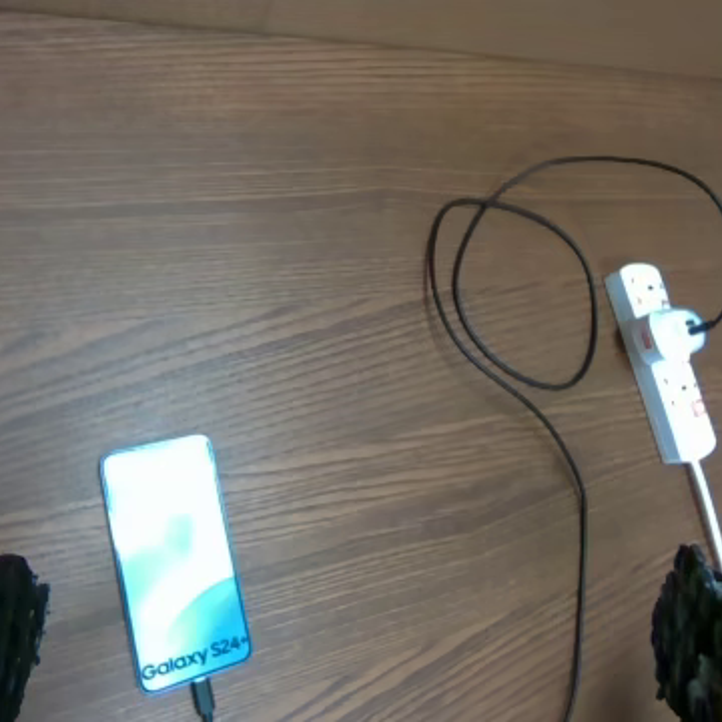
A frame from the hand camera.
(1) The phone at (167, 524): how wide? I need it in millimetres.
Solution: The phone at (167, 524) has a width of 74 millimetres.
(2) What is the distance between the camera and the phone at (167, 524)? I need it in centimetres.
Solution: Relative to the camera, the phone at (167, 524) sits at a depth of 44.4 centimetres.
